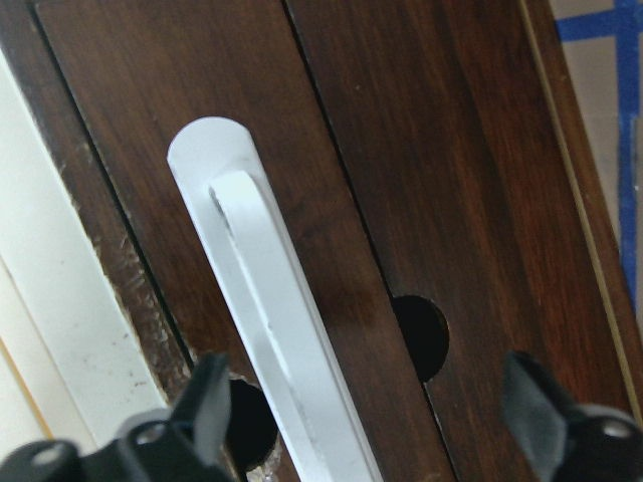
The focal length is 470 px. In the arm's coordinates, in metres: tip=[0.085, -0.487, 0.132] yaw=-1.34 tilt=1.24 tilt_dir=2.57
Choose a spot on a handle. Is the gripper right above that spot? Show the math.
Handle: at (270, 311)
Spot straight below the gripper: (363, 353)
Gap right in the image ≈ -0.014 m
Gap up in the image ≈ 0.026 m
Image right, in the arm's axes = (cos(yaw), sin(yaw)) = (cos(-1.34), sin(-1.34)) = (0.229, -0.973)
Image up, in the arm's axes = (-sin(yaw), cos(yaw)) = (0.973, 0.229)
Move = gap right × image right + gap up × image up = -0.014 × (0.229, -0.973) + 0.026 × (0.973, 0.229) = (0.022, 0.020) m
Target = tip + move = (0.085, -0.487) + (0.022, 0.020) = (0.107, -0.467) m
Length of the move = √(0.022² + 0.020²) = 0.030 m
Lined up (within 0.02 m)? 0.030 ≥ 0.02, so no
